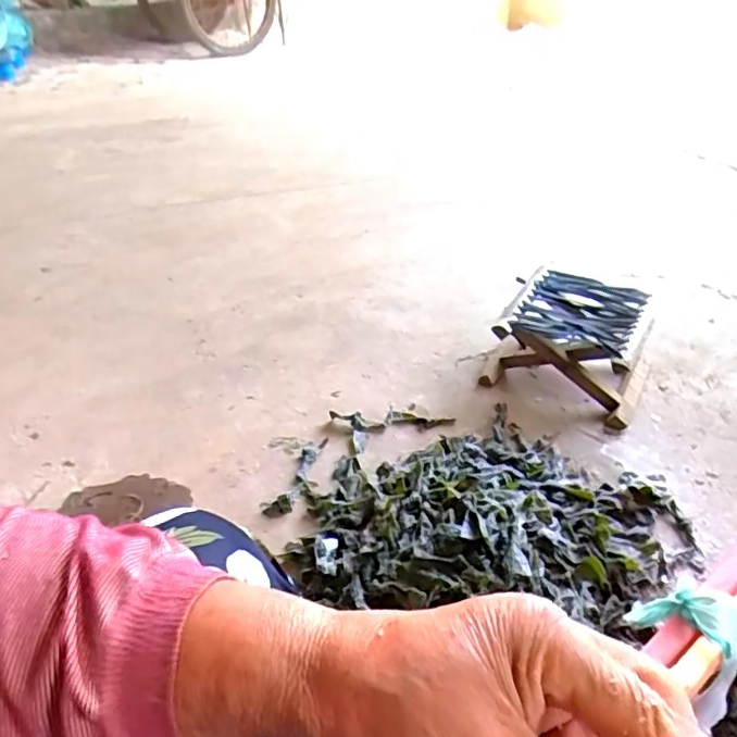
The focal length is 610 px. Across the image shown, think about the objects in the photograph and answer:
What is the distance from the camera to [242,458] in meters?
0.94

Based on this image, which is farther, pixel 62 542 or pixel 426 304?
pixel 426 304

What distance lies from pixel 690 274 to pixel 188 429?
1.24m

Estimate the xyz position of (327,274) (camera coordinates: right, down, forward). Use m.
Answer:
(-0.099, -0.229, 1.474)

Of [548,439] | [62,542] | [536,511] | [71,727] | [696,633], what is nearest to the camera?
[71,727]

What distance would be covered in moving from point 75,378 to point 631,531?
0.94 metres

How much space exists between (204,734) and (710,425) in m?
1.04

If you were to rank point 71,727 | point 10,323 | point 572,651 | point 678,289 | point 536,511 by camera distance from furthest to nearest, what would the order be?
point 678,289 → point 10,323 → point 536,511 → point 71,727 → point 572,651

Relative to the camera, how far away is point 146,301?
132.4 centimetres

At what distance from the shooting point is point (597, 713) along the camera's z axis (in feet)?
0.53

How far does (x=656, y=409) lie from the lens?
1.05 m

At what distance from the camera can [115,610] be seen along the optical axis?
0.20 meters

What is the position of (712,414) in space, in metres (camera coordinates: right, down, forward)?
(0.597, 0.080, 1.051)

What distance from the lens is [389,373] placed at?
112.6cm

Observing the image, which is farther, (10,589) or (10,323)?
(10,323)

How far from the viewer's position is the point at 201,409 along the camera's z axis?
1.06m

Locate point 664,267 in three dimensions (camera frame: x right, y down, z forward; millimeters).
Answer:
(728, -247, 1490)

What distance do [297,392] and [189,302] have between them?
413 mm

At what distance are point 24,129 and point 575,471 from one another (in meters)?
2.40

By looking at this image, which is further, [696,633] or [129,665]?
[696,633]

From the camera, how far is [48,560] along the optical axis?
0.708 feet

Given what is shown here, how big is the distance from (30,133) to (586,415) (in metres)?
2.29

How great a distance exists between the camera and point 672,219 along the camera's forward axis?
5.770ft
